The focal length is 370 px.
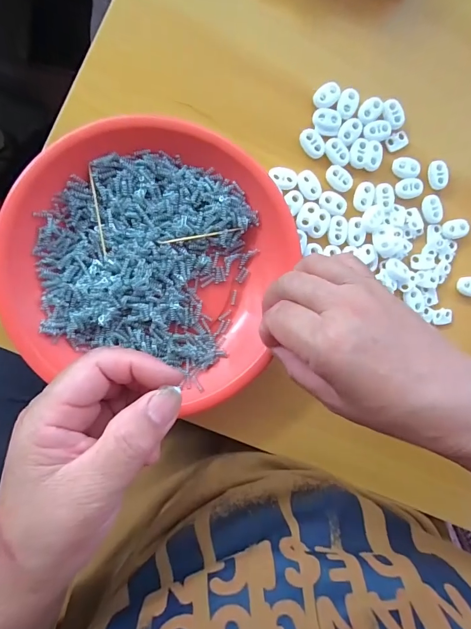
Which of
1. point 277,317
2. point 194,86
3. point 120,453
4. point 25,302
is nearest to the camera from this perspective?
point 120,453

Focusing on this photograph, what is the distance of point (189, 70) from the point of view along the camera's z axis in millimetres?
269

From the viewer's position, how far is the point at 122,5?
25.7 cm

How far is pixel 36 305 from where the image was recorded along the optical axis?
9.36 inches

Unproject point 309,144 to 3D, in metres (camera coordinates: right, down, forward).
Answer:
(0.056, -0.128, 0.276)

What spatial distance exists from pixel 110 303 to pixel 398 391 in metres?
0.183

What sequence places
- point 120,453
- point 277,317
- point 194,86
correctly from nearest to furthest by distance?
1. point 120,453
2. point 277,317
3. point 194,86

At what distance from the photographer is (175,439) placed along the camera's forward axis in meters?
0.316

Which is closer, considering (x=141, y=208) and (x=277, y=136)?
(x=141, y=208)

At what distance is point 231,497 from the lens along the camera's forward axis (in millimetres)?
242

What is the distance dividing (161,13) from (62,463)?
0.299 metres

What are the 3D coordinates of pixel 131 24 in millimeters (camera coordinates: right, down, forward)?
(-73, -205, 259)

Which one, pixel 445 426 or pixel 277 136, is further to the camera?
pixel 277 136

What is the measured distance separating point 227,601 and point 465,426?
14.2 cm

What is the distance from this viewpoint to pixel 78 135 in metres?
0.230

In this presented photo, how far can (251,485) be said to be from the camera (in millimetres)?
246

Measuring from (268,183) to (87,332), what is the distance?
6.29 inches

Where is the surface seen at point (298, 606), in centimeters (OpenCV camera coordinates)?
(3.1, 14.6, 18.4)

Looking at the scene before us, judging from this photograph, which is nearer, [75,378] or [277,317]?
[75,378]

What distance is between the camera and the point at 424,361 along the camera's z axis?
0.593 feet

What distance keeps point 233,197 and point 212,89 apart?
0.285 ft

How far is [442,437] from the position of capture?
6.95 inches

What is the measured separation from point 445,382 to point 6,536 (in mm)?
205
